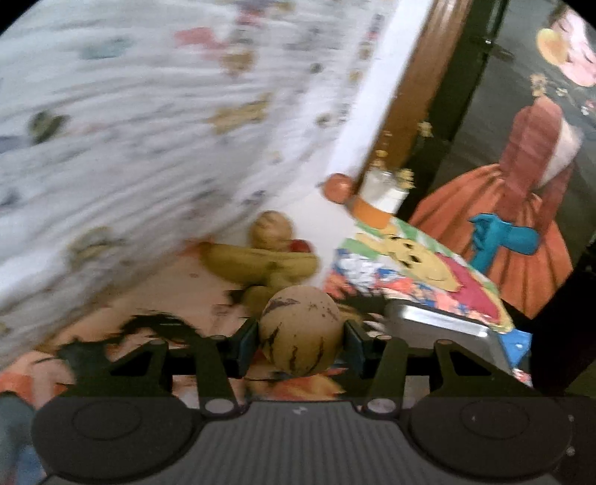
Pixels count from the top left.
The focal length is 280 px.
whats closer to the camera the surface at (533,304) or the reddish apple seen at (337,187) the reddish apple seen at (337,187)
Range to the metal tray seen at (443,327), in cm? 32.8 cm
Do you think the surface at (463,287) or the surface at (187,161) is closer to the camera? the surface at (187,161)
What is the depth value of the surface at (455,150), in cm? 63.7 cm
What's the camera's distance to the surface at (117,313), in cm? 18.0 cm
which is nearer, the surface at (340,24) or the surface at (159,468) the surface at (159,468)
